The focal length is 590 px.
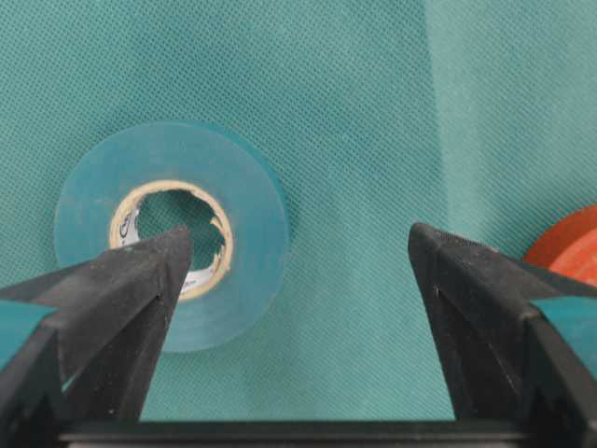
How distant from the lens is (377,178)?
0.649ft

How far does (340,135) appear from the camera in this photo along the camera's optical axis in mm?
196

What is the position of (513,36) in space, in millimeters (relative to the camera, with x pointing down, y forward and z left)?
(-56, 189, -69)

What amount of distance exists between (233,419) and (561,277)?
13.8cm

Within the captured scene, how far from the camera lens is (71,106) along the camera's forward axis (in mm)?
197

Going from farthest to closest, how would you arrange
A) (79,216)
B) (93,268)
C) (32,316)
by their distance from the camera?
(79,216) → (93,268) → (32,316)

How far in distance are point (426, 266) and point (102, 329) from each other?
0.077 metres

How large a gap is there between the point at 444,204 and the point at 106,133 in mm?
115

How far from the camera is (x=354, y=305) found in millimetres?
206

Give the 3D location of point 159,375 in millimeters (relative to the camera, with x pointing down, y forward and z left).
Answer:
(58, 213, 48)

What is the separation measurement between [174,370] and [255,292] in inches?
1.99

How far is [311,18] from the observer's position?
0.189 m

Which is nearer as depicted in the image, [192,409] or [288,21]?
[288,21]

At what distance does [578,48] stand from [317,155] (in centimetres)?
8.9

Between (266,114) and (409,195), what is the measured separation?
5.4 centimetres

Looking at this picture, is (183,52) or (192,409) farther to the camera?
(192,409)

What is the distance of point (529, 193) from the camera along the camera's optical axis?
0.198 m

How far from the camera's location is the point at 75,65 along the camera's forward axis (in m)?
0.194

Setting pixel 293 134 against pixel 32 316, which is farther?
pixel 293 134

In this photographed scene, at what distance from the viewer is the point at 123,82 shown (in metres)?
0.194

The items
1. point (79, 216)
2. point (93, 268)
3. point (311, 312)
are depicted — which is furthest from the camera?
point (311, 312)

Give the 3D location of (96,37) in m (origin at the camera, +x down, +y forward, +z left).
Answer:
(-0.057, 0.192, 0.064)

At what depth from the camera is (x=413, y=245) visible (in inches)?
6.09
